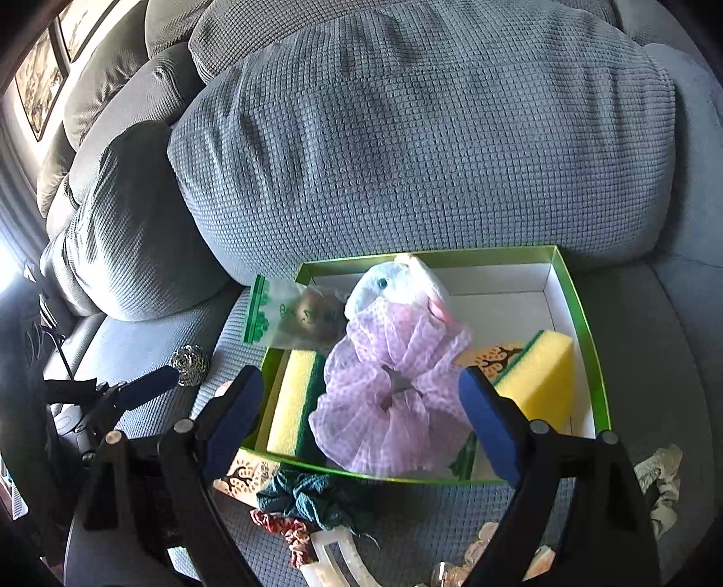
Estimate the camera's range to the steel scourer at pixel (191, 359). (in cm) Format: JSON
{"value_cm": 32.2}
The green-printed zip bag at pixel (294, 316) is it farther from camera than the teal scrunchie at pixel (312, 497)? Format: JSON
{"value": true}
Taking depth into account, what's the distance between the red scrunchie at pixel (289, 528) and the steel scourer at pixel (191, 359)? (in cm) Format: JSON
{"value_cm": 26.1}
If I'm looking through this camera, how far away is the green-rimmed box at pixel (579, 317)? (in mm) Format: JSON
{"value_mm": 177}
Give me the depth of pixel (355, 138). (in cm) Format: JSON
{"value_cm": 21.4}
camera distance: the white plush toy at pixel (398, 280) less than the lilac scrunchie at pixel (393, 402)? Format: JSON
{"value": false}
